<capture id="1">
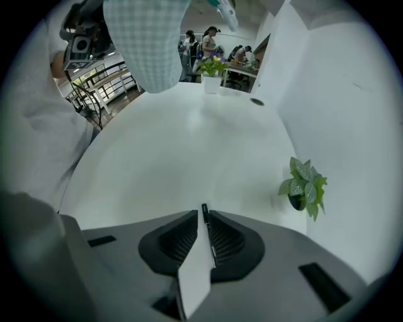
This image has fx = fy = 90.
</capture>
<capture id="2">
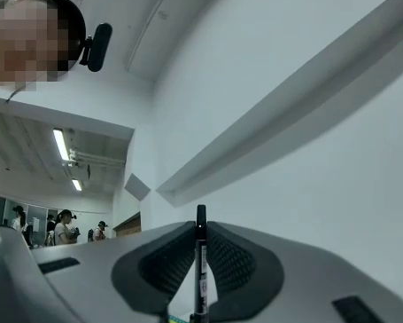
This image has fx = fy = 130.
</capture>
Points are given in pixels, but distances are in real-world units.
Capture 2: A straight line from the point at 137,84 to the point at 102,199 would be 540.2 cm long.
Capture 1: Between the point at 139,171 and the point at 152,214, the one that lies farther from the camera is the point at 139,171.
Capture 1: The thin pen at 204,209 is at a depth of 14.0 cm.
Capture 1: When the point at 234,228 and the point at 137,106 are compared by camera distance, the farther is the point at 137,106.
